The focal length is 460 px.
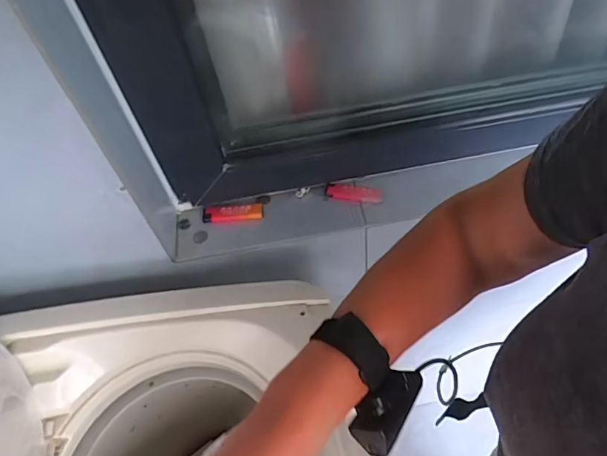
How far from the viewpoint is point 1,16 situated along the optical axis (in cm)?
35.4

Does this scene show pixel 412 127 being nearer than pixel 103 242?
No

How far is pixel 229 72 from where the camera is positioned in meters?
1.134

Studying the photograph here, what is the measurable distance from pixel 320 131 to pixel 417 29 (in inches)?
16.06

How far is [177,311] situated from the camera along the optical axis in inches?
21.25

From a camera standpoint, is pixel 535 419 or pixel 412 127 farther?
pixel 412 127

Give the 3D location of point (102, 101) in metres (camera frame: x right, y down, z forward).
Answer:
(-0.212, -0.135, 0.518)

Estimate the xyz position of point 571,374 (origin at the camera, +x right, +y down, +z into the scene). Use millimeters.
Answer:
(151, 82, 241)

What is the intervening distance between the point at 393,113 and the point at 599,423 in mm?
493

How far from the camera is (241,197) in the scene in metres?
0.649

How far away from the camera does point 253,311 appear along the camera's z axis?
0.547 meters

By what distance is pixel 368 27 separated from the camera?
83.2 centimetres

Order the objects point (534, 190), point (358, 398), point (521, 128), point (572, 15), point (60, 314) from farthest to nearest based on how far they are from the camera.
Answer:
point (572, 15)
point (521, 128)
point (60, 314)
point (358, 398)
point (534, 190)

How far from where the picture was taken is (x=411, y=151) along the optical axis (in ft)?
2.041

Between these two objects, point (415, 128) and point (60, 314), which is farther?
point (415, 128)

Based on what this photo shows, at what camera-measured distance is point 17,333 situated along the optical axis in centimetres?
52.4

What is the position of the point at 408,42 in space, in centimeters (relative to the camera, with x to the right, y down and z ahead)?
(21.1, -36.8, 90.9)

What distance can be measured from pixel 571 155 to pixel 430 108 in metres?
0.398

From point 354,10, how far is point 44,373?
0.688 m

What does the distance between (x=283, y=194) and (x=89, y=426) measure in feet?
1.213

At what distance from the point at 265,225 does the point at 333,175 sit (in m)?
0.118

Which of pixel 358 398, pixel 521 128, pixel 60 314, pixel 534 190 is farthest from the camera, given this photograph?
pixel 521 128

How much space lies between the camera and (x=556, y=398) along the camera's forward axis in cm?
24.5
